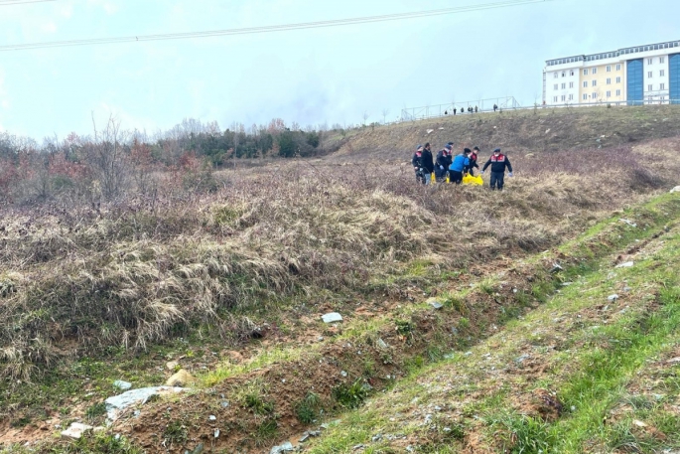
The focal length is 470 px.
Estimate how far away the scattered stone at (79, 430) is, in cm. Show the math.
Opposite edges: (60, 433), (93, 428)
Actual size ≈ 27.4 cm
Size in pixels = √((93 - 60)² + (433 - 428)²) = 33 px
Depth = focal length · actual size / size in pixels = 470 · 27.4 / 33 = 390.2 cm
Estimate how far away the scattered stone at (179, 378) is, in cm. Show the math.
Opposite edges: (166, 380), (193, 380)
Actual size ≈ 27.9 cm
Size in pixels = 193 - 166 = 27 px
Depth = focal length · actual size / size in pixels = 470 · 27.9 / 27 = 485.7 cm
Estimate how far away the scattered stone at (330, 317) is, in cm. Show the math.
Opposite edges: (321, 319), (341, 315)
Actual size ≈ 28.1 cm
Size in pixels = √((341 - 321)² + (319 - 315)²) = 20 px
Depth = focal length · actual size / size in pixels = 470 · 28.1 / 20 = 660.4 cm
